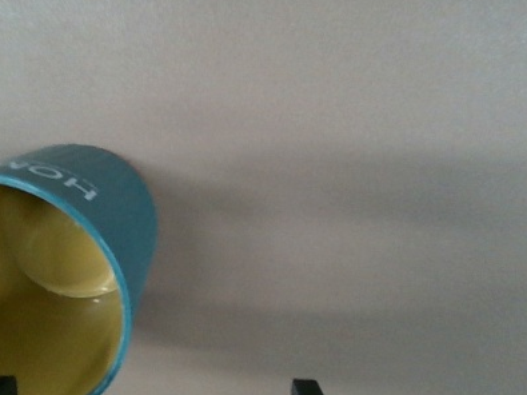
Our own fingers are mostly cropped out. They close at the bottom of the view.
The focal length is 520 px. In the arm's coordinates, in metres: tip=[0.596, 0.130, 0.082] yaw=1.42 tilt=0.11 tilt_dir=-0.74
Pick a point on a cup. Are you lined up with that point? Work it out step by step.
Cup: at (4, 270)
Spot straight below the gripper: (179, 293)
Offset right in the picture ~ -0.077 m
Offset up in the picture ~ 0.018 m
Picture right, in the arm's axes = (cos(yaw), sin(yaw)) = (cos(1.42), sin(1.42)) = (0.150, 0.989)
Picture up, in the arm's axes = (-sin(yaw), cos(yaw)) = (-0.989, 0.150)
Move = offset right * picture right + offset up * picture up = -0.077 * (0.150, 0.989) + 0.018 * (-0.989, 0.150) = (-0.029, -0.073) m
Target = tip + move = (0.596, 0.130) + (-0.029, -0.073) = (0.567, 0.057) m
Length of the move = sqrt((-0.029)**2 + (-0.073)**2) = 0.079 m
Lined up (within 0.02 m)? 0.079 >= 0.02, so no
